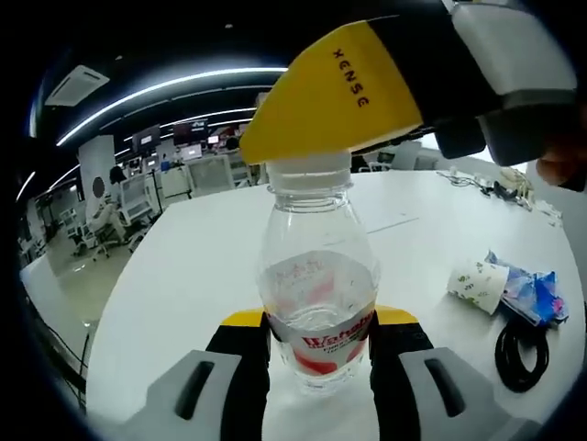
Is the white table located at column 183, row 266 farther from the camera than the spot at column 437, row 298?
yes
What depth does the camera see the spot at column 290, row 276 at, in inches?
The spot at column 290, row 276 sits about 2.8 in away.
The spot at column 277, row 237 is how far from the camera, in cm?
I'd say 7.1 cm.
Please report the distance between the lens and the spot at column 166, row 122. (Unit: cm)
It's roughly 375.3 cm from the lens.
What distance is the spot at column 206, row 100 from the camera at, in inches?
About 160.3 in.
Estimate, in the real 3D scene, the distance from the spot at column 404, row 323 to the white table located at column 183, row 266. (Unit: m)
About 0.361 m, straight-line.
